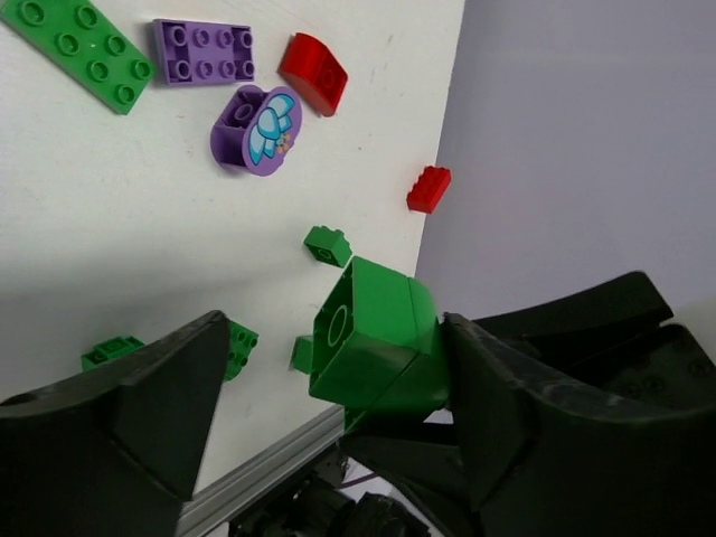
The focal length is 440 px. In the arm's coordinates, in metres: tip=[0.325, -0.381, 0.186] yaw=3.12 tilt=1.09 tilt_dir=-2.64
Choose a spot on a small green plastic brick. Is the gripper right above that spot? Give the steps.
Small green plastic brick: pixel (329, 246)
Going straight down, the gripper lands at: (69, 235)
Error right in the picture ~ 0.190 m
Error up in the picture ~ -0.063 m
Picture right, in the arm's axes = (cos(yaw), sin(yaw)) = (cos(3.12), sin(3.12)) = (-1.000, 0.022)
Picture up, in the arm's axes = (-sin(yaw), cos(yaw)) = (-0.022, -1.000)
Move = error right * picture right + error up * picture up = 0.190 * (-1.000, 0.022) + (-0.063) * (-0.022, -1.000) = (-0.189, 0.067) m
New position = tip + move = (0.325, -0.381) + (-0.189, 0.067) = (0.136, -0.314) m
Length of the move = sqrt((-0.189)**2 + 0.067**2) = 0.201 m
Lined up (within 0.02 m)? 0.201 >= 0.02, so no
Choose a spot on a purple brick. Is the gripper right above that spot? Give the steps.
Purple brick: pixel (199, 53)
Going straight down, the gripper lands at: (69, 235)
Error right in the picture ~ 0.081 m
Error up in the picture ~ 0.088 m
Picture right, in the arm's axes = (cos(yaw), sin(yaw)) = (cos(3.12), sin(3.12)) = (-1.000, 0.022)
Picture up, in the arm's axes = (-sin(yaw), cos(yaw)) = (-0.022, -1.000)
Move = error right * picture right + error up * picture up = 0.081 * (-1.000, 0.022) + 0.088 * (-0.022, -1.000) = (-0.083, -0.086) m
New position = tip + move = (0.325, -0.381) + (-0.083, -0.086) = (0.242, -0.467) m
Length of the move = sqrt((-0.083)**2 + (-0.086)**2) = 0.120 m
Lined up (within 0.02 m)? 0.120 >= 0.02, so no
